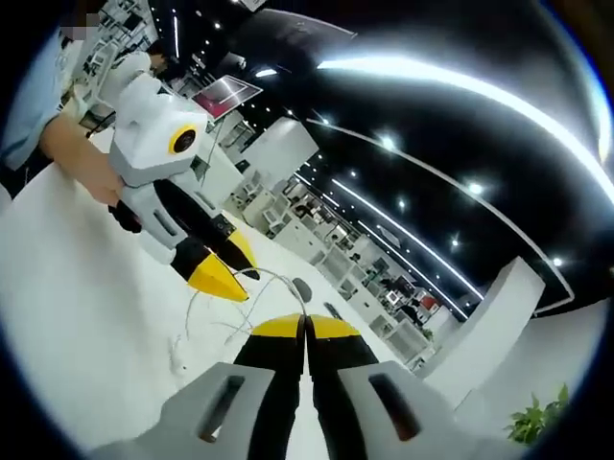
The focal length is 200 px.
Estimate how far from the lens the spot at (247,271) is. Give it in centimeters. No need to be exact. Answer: 17 cm
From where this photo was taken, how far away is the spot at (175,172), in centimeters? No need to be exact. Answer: 15 cm
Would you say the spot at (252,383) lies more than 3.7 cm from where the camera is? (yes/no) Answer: Yes
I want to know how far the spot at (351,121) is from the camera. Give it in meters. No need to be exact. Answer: 3.19 m
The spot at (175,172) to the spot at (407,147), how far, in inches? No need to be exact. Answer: 125 in
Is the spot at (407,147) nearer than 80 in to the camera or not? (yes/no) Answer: No
